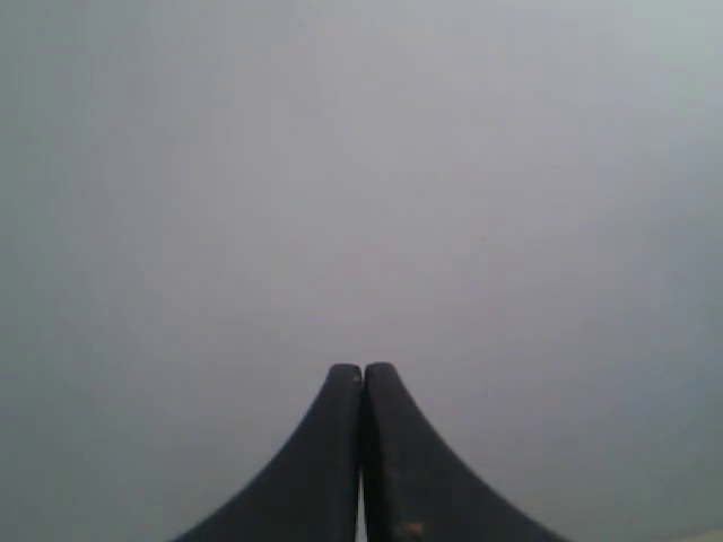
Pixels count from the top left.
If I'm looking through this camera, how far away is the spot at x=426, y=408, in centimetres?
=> Approximately 57.2 cm.
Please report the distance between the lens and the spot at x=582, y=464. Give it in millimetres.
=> Approximately 592 mm.
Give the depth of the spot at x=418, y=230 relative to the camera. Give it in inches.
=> Approximately 20.8 in.
